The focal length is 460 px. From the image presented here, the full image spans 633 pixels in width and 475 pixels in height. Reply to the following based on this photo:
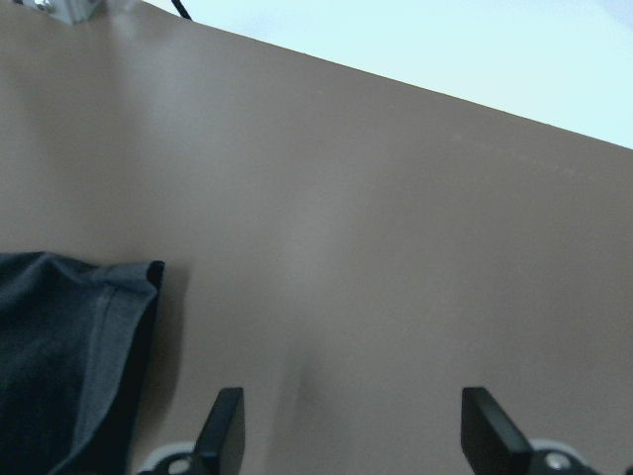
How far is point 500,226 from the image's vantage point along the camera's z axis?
26.7 cm

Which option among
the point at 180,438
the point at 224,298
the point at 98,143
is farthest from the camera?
the point at 98,143

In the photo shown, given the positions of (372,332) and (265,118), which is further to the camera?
(265,118)

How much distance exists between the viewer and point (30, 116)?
9.99 inches

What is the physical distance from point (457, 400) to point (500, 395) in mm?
23

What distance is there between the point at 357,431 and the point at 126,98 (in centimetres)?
22.2

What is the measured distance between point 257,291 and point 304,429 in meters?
0.067

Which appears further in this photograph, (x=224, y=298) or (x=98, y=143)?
(x=98, y=143)

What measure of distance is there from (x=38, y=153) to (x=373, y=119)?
0.634ft

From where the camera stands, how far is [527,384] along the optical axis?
0.223 meters

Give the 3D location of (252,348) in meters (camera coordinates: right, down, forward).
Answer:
(-0.030, 0.052, 0.210)

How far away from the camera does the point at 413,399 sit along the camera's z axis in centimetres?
21.0

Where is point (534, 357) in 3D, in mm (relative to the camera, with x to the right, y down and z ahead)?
(110, 62, 231)

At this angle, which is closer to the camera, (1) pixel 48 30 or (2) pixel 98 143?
(2) pixel 98 143

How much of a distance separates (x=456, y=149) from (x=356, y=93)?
0.075m

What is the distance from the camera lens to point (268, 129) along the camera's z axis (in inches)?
10.81

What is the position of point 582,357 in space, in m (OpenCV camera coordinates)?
(0.136, 0.063, 0.235)

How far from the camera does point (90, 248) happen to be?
0.733ft

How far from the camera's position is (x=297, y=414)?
0.651 ft

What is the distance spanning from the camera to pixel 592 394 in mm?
226

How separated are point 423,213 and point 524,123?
0.118 m

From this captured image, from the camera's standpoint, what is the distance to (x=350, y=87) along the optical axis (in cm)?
30.3

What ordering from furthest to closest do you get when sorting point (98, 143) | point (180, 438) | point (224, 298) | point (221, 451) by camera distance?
1. point (98, 143)
2. point (224, 298)
3. point (180, 438)
4. point (221, 451)
